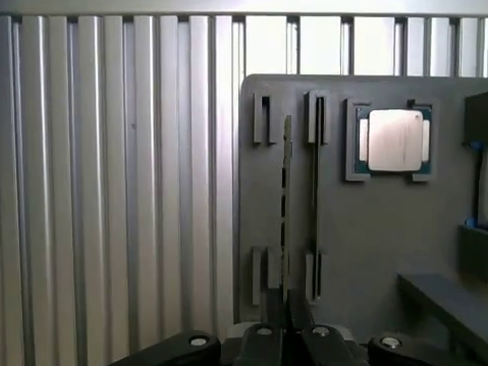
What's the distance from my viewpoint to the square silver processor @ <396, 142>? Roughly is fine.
Depth: 27 centimetres.
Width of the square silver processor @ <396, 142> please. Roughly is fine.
I'd say 4 centimetres.
